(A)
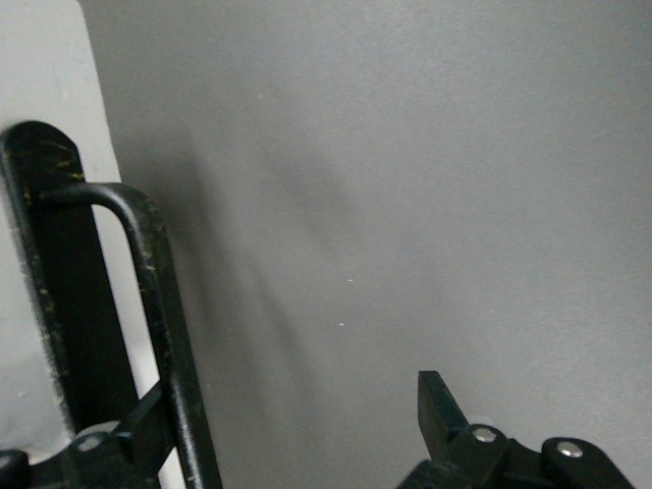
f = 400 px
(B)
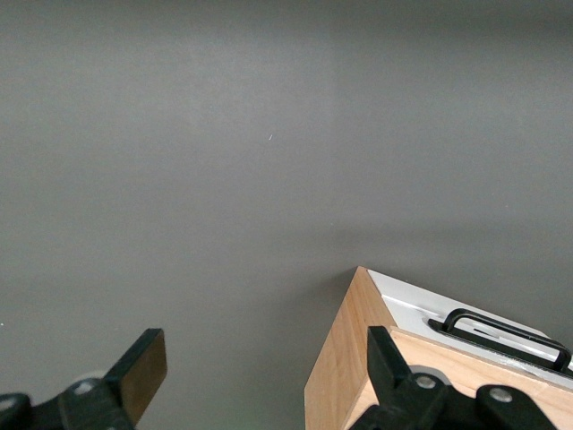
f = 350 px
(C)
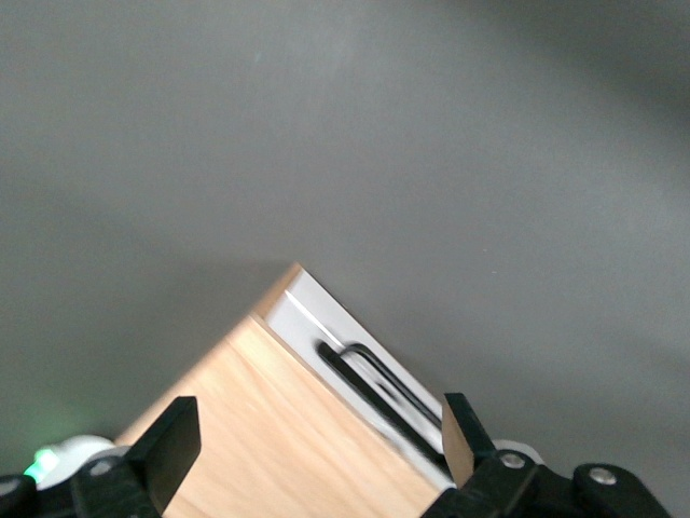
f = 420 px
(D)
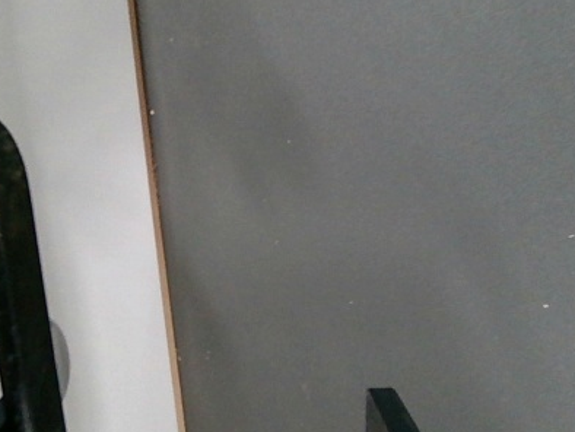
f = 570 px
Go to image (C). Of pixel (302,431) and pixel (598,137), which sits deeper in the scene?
When pixel (302,431) and pixel (598,137) are compared by camera distance, the farther is pixel (598,137).
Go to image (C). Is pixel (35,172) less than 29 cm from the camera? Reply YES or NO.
NO
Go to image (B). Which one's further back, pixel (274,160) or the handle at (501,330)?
Depth comparison of pixel (274,160) and the handle at (501,330): the farther is pixel (274,160).
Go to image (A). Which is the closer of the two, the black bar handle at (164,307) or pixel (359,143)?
Comparing how far the black bar handle at (164,307) and pixel (359,143) are from the camera, the nearer is the black bar handle at (164,307).
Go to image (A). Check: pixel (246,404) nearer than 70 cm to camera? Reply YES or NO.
YES
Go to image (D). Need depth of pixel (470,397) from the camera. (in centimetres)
The distance from the camera to pixel (470,397) comes out to 26.7 cm.
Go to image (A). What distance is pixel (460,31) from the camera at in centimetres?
The z-distance from the camera to pixel (460,31) is 23.2 cm.
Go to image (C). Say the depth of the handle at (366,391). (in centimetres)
The handle at (366,391) appears at a camera distance of 40.8 cm.
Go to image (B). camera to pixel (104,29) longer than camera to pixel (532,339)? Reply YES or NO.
YES
